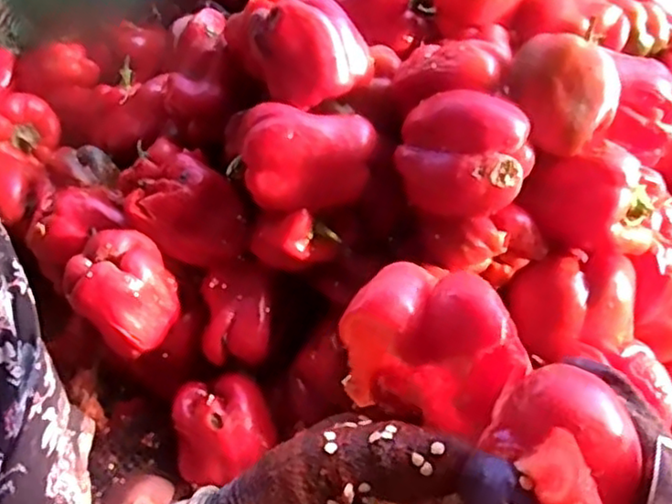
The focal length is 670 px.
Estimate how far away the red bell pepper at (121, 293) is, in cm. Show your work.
Edge pixels: (85, 244), (168, 333)
Physical size ≈ 11.2 cm
Size in the image = √((168 − 85)² + (333 − 244)²) = 122 px
Depth = focal length × physical size / size in the image = 670 × 11.2 / 122 = 61.5 cm
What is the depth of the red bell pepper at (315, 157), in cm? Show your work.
Edge pixels: (235, 143), (377, 143)
Physical size ≈ 11.9 cm
Size in the image = 377 − 235 = 142 px
Depth = focal length × physical size / size in the image = 670 × 11.9 / 142 = 56.1 cm
